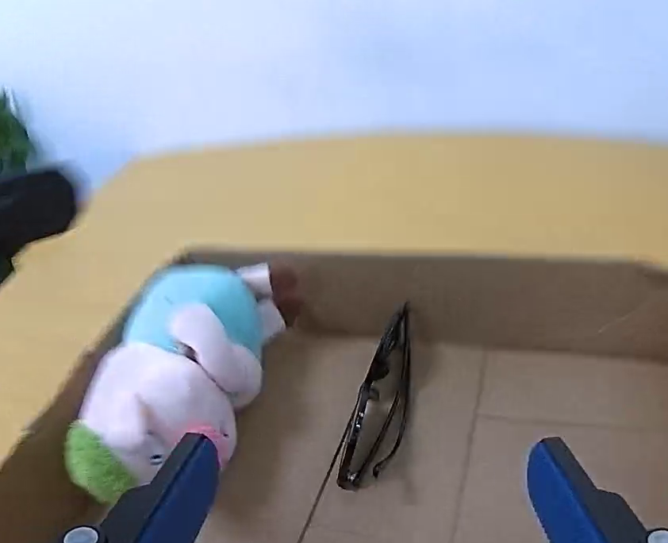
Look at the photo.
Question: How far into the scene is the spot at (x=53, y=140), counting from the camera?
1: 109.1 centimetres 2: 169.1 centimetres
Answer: 1

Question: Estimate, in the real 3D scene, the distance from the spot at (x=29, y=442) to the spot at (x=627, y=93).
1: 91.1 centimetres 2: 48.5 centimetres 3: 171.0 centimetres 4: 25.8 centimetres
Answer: 1

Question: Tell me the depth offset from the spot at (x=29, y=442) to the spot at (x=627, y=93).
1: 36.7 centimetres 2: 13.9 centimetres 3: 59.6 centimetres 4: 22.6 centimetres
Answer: 1

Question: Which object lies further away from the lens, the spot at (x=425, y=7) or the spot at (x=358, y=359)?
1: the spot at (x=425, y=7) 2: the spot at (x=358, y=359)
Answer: 1

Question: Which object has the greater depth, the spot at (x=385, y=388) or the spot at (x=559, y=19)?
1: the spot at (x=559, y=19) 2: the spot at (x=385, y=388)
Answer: 1

